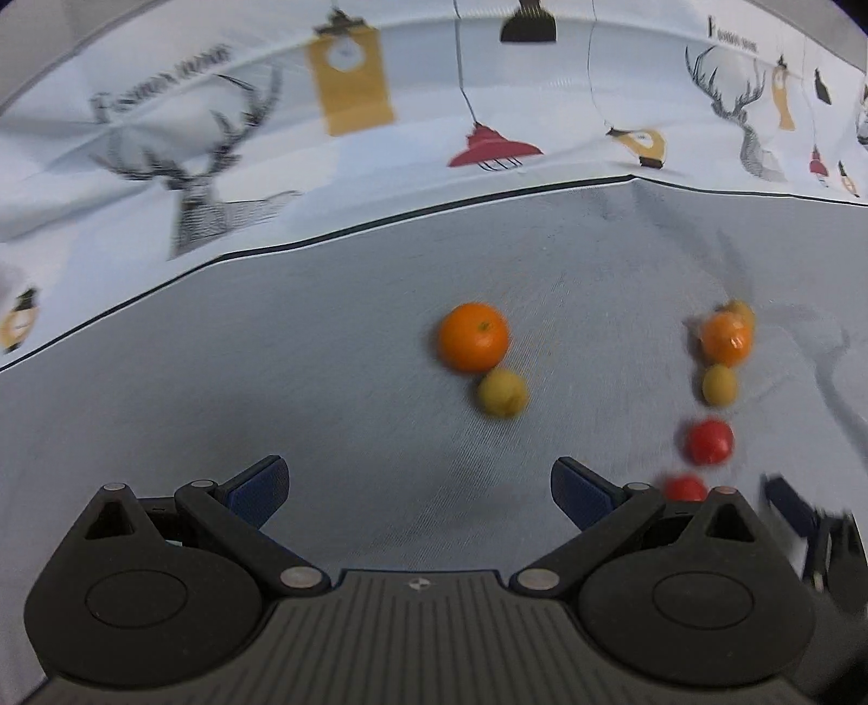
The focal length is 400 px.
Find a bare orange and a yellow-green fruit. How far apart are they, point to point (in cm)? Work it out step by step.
Bare orange: pixel (473, 337), depth ≈ 20.2 cm
Yellow-green fruit: pixel (503, 393), depth ≈ 19.9 cm
Offset in the image plane ≈ 3.2 cm
Depth offset = 20.2 − 19.9 = 0.3 cm
Distance = √(offset in the image plane² + depth offset²) = √(3.2² + 0.3²) = 3.2 cm
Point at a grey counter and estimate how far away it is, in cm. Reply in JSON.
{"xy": [216, 407], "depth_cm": 21.0}
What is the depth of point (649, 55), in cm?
27.3
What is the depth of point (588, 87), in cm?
30.3
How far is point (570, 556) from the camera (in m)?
0.07
